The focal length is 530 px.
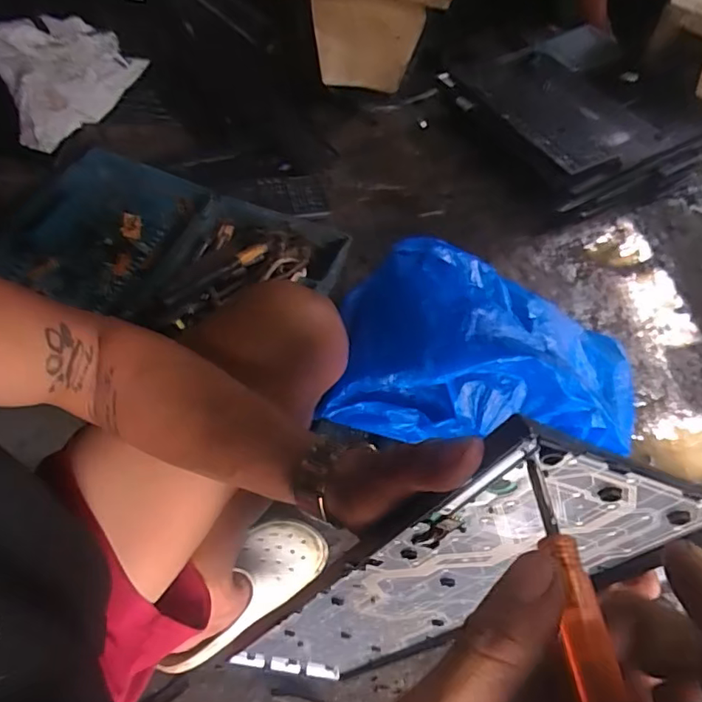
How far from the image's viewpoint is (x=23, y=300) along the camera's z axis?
328mm

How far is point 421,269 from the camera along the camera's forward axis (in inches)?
35.03

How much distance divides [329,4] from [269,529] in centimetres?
116.6

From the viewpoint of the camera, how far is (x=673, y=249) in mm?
1158

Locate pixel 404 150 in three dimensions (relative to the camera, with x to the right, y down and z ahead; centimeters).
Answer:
(12.6, -47.9, 132.3)

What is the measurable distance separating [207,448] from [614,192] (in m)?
1.141

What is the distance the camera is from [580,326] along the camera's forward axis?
1.029 meters

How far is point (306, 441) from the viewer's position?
323 millimetres

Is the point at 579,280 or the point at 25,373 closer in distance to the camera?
the point at 25,373

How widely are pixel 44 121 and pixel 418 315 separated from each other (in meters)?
0.841

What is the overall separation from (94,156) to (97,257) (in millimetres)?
253

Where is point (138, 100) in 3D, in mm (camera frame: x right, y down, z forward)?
(-561, -655, 1420)

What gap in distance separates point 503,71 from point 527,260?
0.490 metres

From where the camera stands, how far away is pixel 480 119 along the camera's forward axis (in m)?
1.243

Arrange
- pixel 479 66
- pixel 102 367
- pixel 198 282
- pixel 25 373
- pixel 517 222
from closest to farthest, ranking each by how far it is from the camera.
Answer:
pixel 25 373 → pixel 102 367 → pixel 198 282 → pixel 517 222 → pixel 479 66

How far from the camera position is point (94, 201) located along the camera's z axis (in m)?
1.078

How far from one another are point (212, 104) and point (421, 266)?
92.0 cm

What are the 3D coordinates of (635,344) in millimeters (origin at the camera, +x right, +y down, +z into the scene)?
(532, -9, 1019)

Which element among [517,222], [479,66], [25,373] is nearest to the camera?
[25,373]

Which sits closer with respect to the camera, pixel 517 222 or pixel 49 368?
pixel 49 368

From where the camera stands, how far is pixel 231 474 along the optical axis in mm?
348

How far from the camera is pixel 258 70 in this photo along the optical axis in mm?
1470

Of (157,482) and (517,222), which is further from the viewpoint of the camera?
(517,222)
